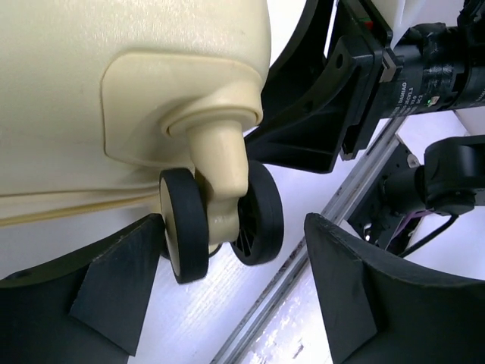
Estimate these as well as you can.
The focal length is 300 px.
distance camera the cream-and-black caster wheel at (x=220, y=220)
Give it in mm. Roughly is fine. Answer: 137 mm
